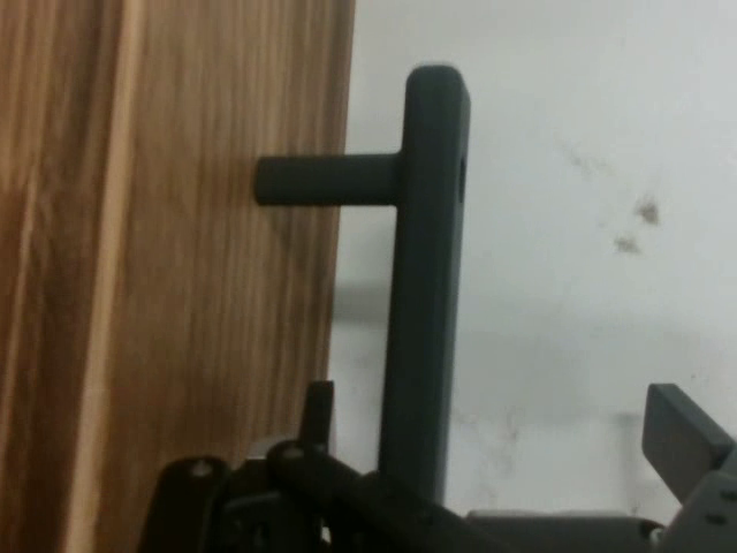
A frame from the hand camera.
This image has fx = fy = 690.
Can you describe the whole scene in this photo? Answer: A dark bar handle sticks out from a brown wooden panel on the left. Behind it is a pale, whitish surface with a few smudges. Black gripper parts show along the bottom and at the lower right.
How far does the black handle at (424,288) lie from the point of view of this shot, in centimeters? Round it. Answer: 16 centimeters.
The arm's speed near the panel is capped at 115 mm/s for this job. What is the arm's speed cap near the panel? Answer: 115 mm/s
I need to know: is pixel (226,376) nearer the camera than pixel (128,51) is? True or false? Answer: False.
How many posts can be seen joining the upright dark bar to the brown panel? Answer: Just one
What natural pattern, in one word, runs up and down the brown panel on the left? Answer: Woodgrain
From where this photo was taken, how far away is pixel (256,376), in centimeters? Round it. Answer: 19 centimeters.
